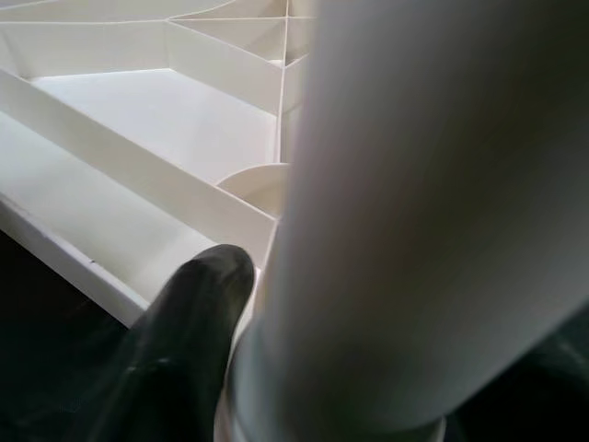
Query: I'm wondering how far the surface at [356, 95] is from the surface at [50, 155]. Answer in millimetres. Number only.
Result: 172
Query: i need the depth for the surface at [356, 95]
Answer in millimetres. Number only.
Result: 85
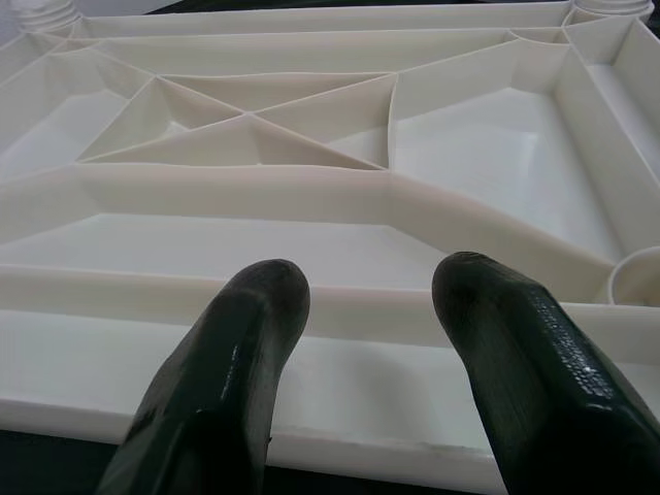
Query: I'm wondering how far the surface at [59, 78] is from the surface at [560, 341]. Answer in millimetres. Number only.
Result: 326
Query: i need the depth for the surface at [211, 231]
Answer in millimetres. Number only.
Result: 182
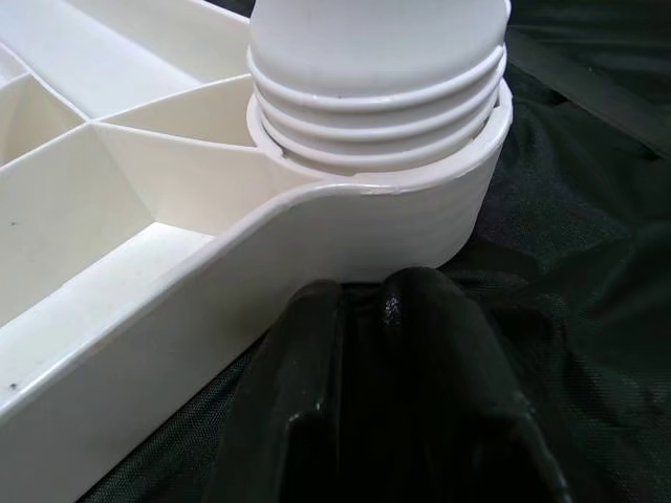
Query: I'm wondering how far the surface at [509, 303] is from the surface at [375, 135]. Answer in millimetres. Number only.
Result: 50
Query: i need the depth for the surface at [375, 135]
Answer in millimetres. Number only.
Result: 71
